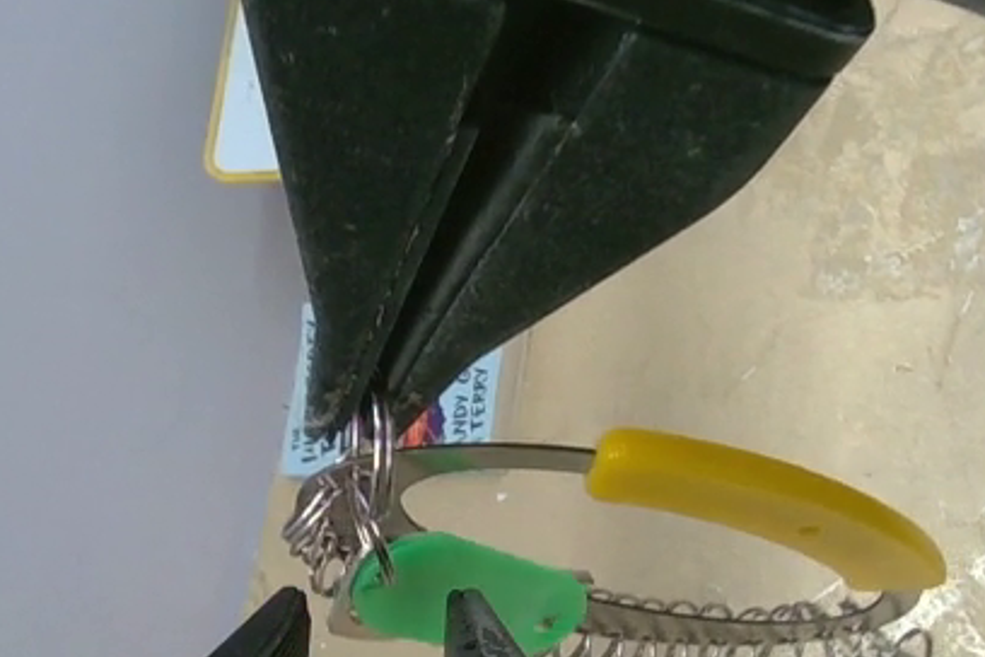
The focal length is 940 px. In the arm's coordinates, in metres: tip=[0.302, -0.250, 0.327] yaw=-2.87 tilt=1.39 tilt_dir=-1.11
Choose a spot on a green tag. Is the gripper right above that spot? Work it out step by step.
Green tag: at (496, 571)
Where the gripper would land: (404, 623)
Error right in the image ≈ 0.010 m
Error up in the image ≈ 0.010 m
Image right, in the arm's axes = (cos(yaw), sin(yaw)) = (cos(-2.87), sin(-2.87)) = (-0.963, -0.268)
Image up, in the arm's axes = (-sin(yaw), cos(yaw)) = (0.268, -0.963)
Move = error right * image right + error up * image up = 0.010 * (-0.963, -0.268) + 0.010 * (0.268, -0.963) = (-0.007, -0.012) m
New position = tip + move = (0.302, -0.250) + (-0.007, -0.012) = (0.295, -0.262) m
Distance to move = sqrt((-0.007)^2 + (-0.012)^2) = 0.014 m
Lined up (within 0.02 m)? 0.014 < 0.02, so yes
